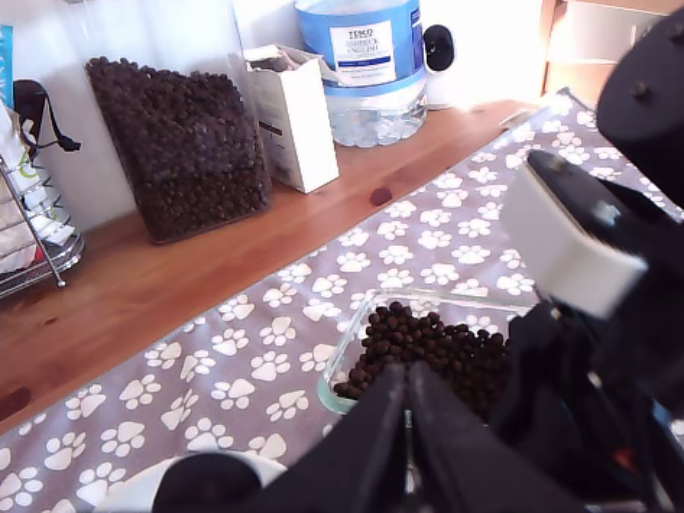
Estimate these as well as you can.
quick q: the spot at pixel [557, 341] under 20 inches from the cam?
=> Yes.
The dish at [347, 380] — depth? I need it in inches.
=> Approx. 17.3 inches.
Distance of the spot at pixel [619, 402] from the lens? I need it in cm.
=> Approx. 23.2 centimetres.
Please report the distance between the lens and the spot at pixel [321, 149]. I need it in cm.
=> Approx. 75.3 centimetres.
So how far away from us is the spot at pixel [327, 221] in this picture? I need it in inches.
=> Approx. 27.7 inches.
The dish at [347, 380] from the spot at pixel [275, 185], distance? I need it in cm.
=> Approx. 39.6 centimetres.
